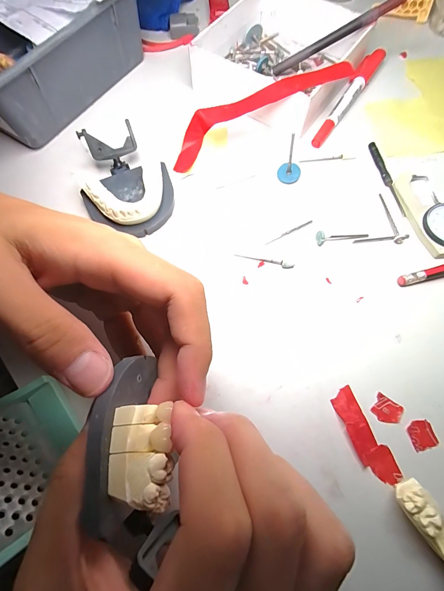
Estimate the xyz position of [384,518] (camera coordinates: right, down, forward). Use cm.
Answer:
(9.1, 12.5, 16.1)

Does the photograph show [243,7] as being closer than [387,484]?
No

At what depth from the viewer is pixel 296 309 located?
0.21 metres

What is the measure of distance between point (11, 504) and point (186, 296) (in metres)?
0.14

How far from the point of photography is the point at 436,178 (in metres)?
0.25

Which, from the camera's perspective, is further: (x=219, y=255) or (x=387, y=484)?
(x=219, y=255)

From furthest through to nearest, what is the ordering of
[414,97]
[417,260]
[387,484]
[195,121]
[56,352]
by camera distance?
1. [414,97]
2. [195,121]
3. [417,260]
4. [387,484]
5. [56,352]

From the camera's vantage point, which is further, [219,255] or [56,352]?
[219,255]

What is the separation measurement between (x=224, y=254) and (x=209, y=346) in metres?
0.12

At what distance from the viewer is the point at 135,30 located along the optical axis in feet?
0.91

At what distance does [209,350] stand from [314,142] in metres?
0.23

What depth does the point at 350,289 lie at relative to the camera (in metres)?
0.21

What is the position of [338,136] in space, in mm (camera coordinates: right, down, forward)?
(105, -144, 260)

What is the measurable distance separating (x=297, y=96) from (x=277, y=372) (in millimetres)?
218

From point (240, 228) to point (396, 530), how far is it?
0.21 m

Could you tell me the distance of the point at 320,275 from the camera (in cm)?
21.5

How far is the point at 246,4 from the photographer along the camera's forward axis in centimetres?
28.7

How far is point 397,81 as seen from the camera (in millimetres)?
286

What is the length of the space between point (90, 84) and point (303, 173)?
0.715 feet

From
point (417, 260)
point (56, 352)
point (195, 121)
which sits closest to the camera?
point (56, 352)

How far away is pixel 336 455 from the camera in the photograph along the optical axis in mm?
174

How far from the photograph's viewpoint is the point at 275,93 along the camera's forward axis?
23.3 centimetres

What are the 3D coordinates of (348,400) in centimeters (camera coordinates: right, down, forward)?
(8.1, 6.7, 18.3)
